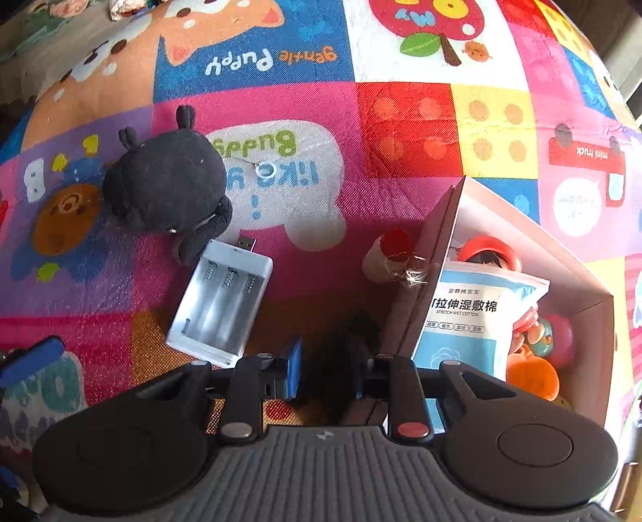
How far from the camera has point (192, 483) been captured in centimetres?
4.0

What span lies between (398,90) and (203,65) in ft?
0.624

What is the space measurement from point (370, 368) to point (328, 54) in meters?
0.278

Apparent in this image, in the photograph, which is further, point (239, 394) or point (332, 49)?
point (332, 49)

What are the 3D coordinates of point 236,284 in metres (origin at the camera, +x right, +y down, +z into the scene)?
(-0.058, 0.009, 0.191)

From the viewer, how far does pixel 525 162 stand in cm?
25.1

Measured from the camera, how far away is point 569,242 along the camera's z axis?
10.56 inches

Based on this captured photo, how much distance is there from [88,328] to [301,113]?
25.2 centimetres

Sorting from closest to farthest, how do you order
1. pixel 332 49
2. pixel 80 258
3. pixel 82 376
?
pixel 82 376 → pixel 80 258 → pixel 332 49

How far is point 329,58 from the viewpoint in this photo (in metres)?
0.235

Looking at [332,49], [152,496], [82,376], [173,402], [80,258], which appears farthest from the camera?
[332,49]

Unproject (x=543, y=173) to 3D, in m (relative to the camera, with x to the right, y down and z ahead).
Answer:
(0.240, -0.107, 0.252)

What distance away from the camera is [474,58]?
0.226m

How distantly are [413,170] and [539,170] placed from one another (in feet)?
0.499

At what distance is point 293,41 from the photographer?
227mm

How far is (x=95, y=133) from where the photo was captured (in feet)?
0.679

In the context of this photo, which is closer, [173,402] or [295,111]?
[173,402]

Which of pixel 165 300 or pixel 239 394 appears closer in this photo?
pixel 239 394

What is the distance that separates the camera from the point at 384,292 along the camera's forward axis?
21.8 cm

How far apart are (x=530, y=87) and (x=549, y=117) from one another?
40 millimetres

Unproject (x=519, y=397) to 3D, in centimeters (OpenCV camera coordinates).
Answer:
(5.3, 3.4, 6.4)

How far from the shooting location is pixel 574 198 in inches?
10.04

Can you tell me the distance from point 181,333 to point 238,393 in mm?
116
